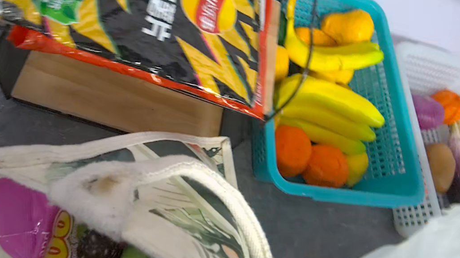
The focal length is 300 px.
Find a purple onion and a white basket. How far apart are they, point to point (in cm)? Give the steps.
Purple onion: at (428, 108), depth ≈ 57.6 cm
White basket: at (434, 71), depth ≈ 60.6 cm
Difference across the image ≈ 8.0 cm
Depth difference = 60.6 - 57.6 = 3.0 cm
Straight-line distance = sqrt(difference across the image^2 + depth difference^2) = sqrt(8.0^2 + 3.0^2) = 8.5 cm
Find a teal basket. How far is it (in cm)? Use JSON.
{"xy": [378, 90], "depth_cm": 53.2}
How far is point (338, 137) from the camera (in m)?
0.481
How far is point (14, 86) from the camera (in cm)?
39.8
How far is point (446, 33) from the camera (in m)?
0.599
